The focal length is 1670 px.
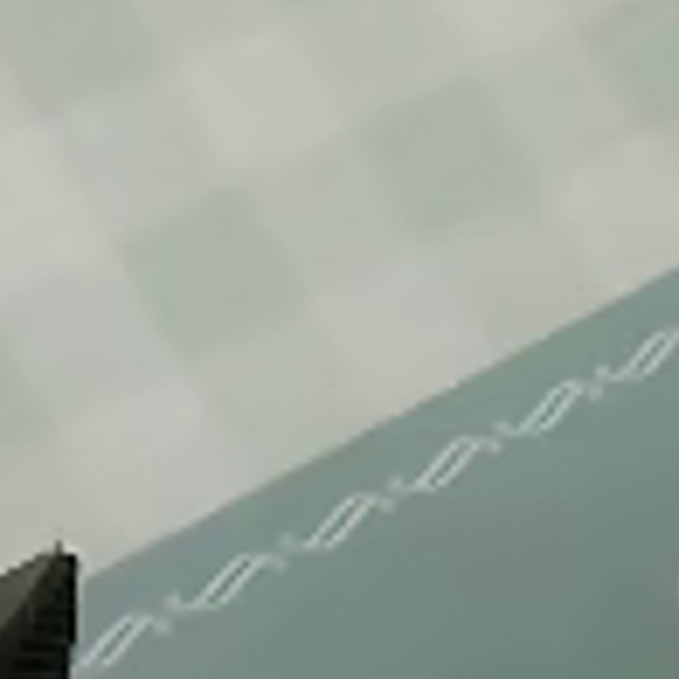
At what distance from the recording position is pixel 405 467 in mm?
457

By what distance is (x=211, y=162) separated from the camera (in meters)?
0.466

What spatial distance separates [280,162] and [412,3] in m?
0.064

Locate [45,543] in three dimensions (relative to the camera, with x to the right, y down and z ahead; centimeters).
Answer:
(-7.7, 5.3, 43.7)

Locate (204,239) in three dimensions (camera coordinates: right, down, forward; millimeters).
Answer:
(-37, -28, 461)

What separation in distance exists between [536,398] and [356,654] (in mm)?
88

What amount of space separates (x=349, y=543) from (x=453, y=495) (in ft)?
0.105

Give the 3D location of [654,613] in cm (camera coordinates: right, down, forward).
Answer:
(8.7, 7.6, 45.8)

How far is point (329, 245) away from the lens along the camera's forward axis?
0.467 meters

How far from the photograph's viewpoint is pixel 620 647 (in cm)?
45.5

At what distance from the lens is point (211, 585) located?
0.441 m

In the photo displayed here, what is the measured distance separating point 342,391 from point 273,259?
0.041 metres

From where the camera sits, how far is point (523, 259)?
47.6 cm

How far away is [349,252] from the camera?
0.468 meters

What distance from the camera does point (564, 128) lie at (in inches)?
19.19

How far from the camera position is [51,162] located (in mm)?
459

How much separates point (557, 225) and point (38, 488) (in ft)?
0.539

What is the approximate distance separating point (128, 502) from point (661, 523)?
0.148 metres
